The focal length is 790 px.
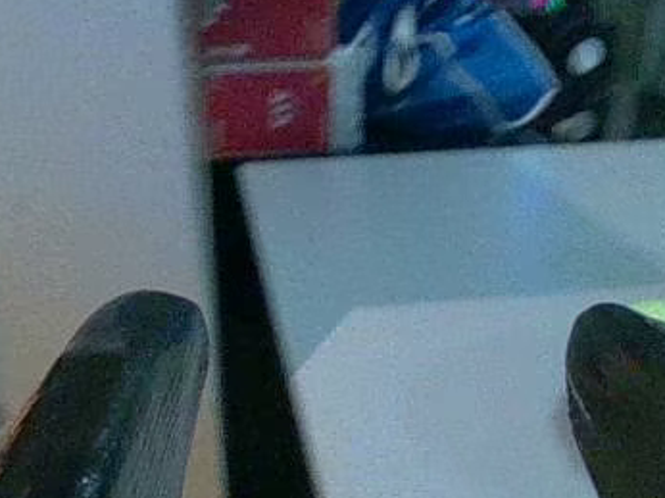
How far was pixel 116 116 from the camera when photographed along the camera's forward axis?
0.277 meters

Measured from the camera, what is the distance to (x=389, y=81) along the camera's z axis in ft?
2.971

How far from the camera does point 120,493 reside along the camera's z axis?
0.065m

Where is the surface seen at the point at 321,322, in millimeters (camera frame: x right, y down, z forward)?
(-7, 48, 510)

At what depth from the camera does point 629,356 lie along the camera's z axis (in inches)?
3.39

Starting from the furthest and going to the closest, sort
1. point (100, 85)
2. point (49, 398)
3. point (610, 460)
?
point (100, 85), point (610, 460), point (49, 398)

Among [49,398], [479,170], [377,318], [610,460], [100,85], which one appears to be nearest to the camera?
[49,398]

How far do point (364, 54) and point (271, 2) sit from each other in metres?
0.131

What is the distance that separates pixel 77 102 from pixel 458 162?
62.3cm

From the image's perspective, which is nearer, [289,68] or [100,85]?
[100,85]

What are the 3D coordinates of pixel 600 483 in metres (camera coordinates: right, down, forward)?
(0.033, 0.029, 0.095)

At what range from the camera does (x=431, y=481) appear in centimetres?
36.1

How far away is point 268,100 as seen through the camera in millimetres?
868

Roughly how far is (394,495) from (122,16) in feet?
0.766

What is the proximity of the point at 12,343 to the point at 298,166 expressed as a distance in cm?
55.0

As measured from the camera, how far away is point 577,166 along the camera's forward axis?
0.841m

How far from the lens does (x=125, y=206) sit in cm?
29.0

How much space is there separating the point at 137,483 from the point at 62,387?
1.2 cm

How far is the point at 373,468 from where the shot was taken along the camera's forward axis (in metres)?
0.371

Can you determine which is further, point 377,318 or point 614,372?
point 377,318

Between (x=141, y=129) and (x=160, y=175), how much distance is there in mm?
19

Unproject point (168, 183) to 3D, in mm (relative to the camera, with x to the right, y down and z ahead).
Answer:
(-61, -24, 292)

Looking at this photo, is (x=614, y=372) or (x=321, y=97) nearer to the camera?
(x=614, y=372)
